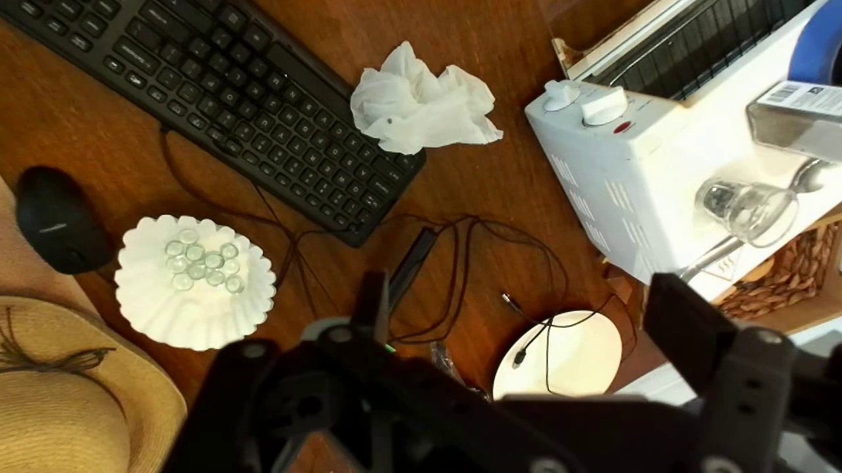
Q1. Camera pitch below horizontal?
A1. 61°

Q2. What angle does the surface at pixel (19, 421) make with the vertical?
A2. 14°

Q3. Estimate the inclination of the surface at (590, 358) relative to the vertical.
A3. 87°

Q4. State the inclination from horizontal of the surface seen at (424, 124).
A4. 5°

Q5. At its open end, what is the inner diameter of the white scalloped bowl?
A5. 13 cm

